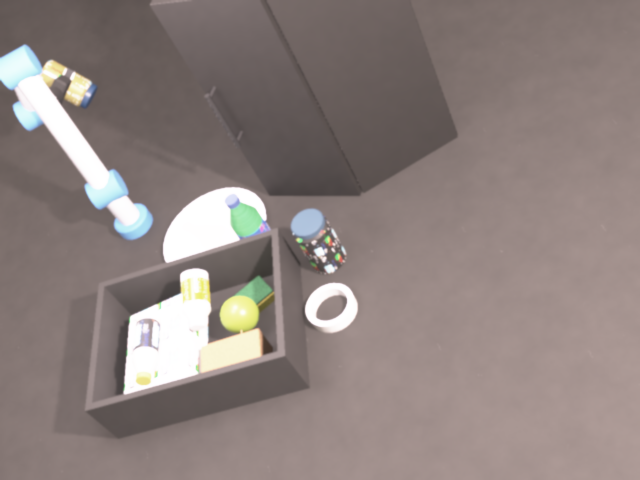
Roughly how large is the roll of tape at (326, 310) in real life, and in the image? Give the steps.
Physical span ≈ 9.6 cm
Edge pixels: (311, 321), (352, 294)
Span in pixels = √((352 - 311)² + (321 - 294)²) = 49 px
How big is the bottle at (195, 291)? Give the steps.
Physical span ≈ 11.7 cm
Edge pixels: (194, 270), (197, 330)
Span in pixels = √((197 - 194)² + (330 - 270)²) = 60 px
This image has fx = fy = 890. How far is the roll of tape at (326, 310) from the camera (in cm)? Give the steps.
Distance = focal length × physical span / span in pixels = 890 × 9.6 / 49 = 174.4 cm
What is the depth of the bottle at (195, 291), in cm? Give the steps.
Distance = focal length × physical span / span in pixels = 890 × 11.7 / 60 = 173.6 cm
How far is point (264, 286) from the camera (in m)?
1.797
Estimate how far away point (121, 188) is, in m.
1.978
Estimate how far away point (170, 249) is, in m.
1.990
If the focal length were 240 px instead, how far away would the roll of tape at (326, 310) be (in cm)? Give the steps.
Distance = focal length × physical span / span in pixels = 240 × 9.6 / 49 = 47.0 cm
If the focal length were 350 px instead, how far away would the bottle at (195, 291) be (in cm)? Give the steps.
Distance = focal length × physical span / span in pixels = 350 × 11.7 / 60 = 68.2 cm
